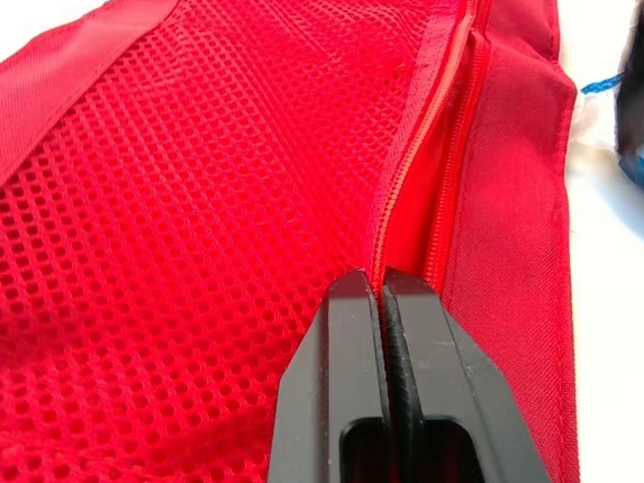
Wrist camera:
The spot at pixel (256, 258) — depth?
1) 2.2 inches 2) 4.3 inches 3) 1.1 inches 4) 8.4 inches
2

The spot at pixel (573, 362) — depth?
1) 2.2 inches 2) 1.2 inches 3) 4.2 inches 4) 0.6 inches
3

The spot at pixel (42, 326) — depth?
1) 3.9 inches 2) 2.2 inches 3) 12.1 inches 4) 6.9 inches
1

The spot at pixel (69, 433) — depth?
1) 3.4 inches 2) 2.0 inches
1

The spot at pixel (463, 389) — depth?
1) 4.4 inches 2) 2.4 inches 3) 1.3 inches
2

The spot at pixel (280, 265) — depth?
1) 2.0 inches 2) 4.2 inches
2

